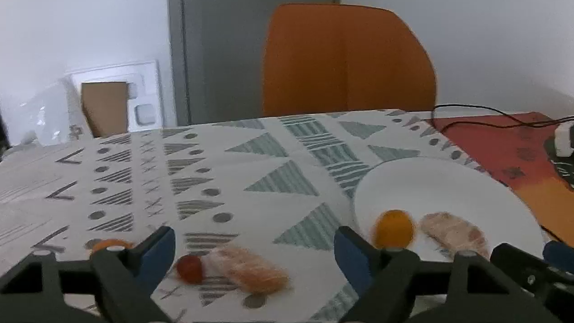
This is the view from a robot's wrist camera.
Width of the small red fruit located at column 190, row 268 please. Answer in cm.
2.2 centimeters.
